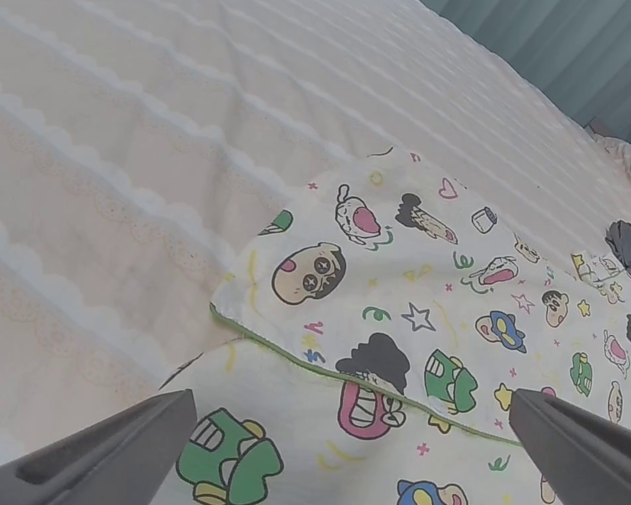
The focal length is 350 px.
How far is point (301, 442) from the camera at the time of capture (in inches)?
6.60

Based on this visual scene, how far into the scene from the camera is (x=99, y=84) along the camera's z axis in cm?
23.9

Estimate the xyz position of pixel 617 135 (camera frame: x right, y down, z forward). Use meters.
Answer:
(1.520, -0.578, 1.301)

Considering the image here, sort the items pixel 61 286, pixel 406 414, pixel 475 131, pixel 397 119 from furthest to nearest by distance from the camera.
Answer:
pixel 475 131
pixel 397 119
pixel 406 414
pixel 61 286

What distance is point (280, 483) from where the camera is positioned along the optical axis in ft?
0.499

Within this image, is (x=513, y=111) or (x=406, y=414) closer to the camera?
(x=406, y=414)

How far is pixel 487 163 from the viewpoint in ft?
1.461

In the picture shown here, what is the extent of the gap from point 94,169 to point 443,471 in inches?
11.31

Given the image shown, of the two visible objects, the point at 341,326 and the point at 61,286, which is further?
the point at 341,326

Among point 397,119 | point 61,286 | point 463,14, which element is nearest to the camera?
point 61,286

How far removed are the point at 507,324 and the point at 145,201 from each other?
297 mm

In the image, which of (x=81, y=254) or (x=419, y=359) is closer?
(x=81, y=254)

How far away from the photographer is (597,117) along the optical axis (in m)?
1.268

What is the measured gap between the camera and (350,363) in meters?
0.198

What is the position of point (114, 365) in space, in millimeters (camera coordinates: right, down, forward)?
(-98, 56, 154)

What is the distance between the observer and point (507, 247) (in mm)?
327

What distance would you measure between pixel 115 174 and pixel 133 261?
6.5 centimetres

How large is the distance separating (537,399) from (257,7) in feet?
1.768

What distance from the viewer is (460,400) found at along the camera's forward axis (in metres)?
0.211

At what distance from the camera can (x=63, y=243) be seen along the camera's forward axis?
17.2cm

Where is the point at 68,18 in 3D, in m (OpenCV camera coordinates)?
(-0.256, -0.228, 0.264)

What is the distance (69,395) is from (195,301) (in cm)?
8.1

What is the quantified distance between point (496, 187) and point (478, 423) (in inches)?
12.59
